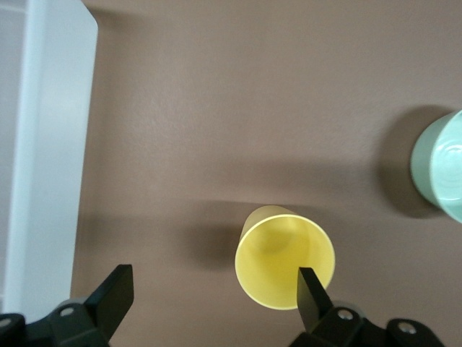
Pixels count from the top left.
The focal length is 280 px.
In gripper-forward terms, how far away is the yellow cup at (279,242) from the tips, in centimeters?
12.9 cm.
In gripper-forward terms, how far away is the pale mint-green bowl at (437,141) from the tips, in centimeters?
9.6 cm.
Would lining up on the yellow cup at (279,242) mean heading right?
Yes.
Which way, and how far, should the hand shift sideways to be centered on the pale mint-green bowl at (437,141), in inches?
Close to 7.7 in right.
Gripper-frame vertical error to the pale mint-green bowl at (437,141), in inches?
You'd move 3.4 in up.
